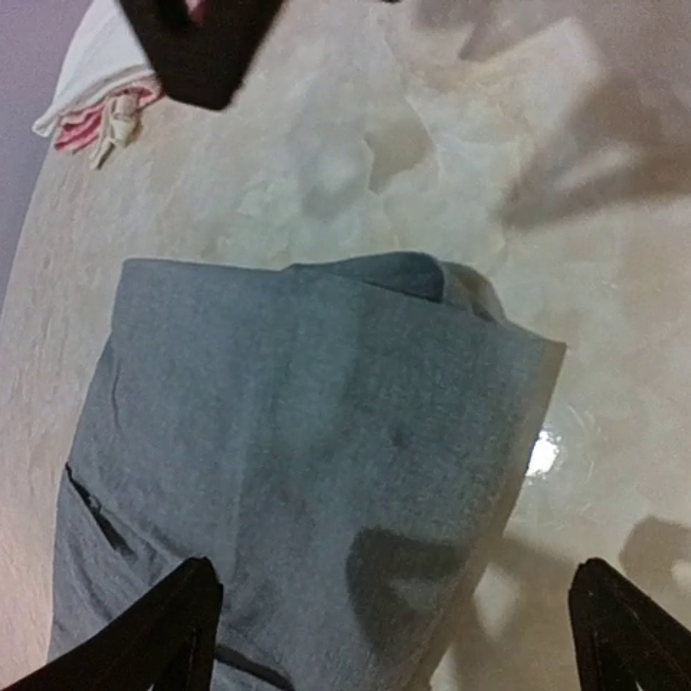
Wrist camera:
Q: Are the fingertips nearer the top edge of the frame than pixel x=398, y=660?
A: yes
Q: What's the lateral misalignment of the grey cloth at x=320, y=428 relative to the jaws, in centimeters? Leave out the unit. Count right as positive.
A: -2.1
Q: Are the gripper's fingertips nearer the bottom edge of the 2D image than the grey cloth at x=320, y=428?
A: yes
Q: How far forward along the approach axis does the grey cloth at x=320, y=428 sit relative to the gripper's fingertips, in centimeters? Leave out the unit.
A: 5.3
